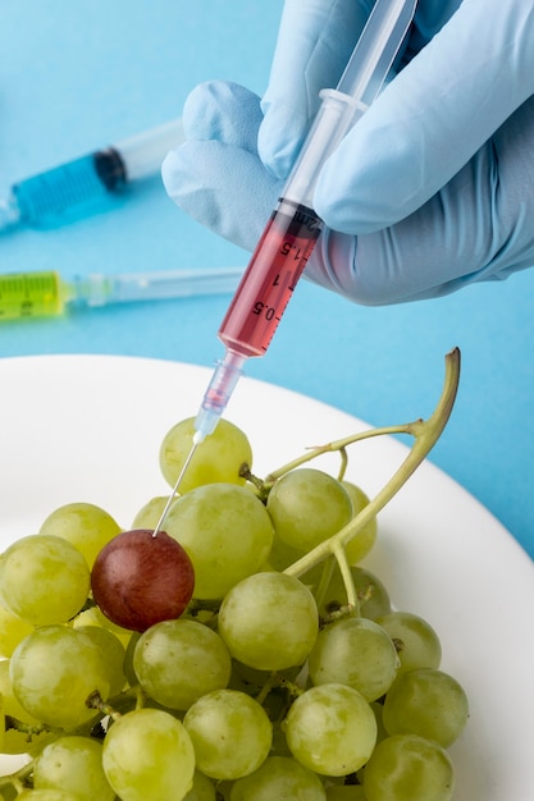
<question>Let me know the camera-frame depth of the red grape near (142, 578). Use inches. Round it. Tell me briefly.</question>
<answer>Looks like 11 inches.</answer>
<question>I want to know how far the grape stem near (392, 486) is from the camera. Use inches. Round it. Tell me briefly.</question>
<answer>Somewhere near 12 inches.</answer>
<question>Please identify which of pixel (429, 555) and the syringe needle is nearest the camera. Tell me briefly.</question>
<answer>The syringe needle, I think.</answer>
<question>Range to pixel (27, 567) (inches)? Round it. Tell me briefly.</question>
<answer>Pixel (27, 567) sits about 11 inches away.</answer>
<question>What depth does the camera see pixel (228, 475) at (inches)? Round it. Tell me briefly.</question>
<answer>13 inches.</answer>
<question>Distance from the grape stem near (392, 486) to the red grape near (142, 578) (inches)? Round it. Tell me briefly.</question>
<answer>About 2 inches apart.</answer>
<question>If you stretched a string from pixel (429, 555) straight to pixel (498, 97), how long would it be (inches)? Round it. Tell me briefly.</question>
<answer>Somewhere around 4 inches.</answer>
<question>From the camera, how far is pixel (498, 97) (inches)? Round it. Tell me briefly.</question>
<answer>Close to 12 inches.</answer>
